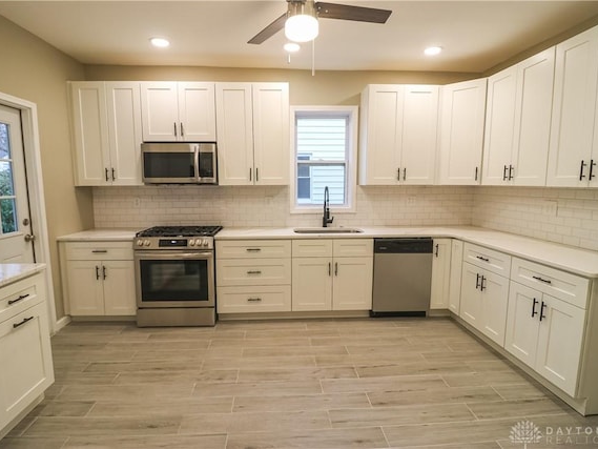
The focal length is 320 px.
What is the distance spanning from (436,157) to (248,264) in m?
2.37

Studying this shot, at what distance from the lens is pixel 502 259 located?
2.63m

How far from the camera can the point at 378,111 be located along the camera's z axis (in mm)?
3486

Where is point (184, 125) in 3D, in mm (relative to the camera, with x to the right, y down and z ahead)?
(-1211, -1042, 3317)

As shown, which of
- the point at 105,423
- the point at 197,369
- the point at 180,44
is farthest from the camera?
the point at 180,44

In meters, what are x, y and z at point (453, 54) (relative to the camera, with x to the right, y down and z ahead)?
(1.56, -1.72, 3.26)

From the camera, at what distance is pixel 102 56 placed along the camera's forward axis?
3202 millimetres

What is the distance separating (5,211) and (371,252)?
3.28 m

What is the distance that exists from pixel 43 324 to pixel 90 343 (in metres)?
0.98

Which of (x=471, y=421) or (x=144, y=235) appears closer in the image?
(x=471, y=421)

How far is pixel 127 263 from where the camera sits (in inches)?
124

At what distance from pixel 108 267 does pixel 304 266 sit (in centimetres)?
197

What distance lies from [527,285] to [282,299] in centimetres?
210

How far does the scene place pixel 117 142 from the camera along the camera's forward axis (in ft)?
10.8

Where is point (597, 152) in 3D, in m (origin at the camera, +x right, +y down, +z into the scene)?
(2.00, -0.48, 2.20)

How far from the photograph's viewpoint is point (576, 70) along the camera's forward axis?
2320mm

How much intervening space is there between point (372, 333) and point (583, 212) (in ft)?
6.56

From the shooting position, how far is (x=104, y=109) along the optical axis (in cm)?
325

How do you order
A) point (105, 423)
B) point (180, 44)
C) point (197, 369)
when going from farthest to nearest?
point (180, 44), point (197, 369), point (105, 423)

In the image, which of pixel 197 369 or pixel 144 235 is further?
pixel 144 235

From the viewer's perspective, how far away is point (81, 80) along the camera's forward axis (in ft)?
11.1

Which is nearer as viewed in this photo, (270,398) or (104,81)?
(270,398)

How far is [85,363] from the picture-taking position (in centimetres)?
251
